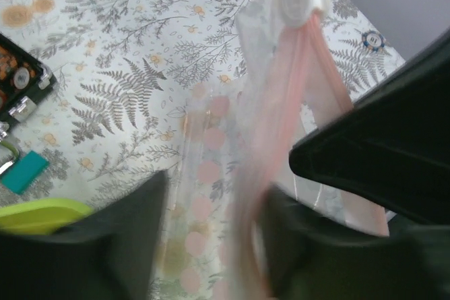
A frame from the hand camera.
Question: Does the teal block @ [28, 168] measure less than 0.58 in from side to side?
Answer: no

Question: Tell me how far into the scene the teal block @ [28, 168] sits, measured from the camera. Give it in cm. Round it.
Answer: roughly 35 cm

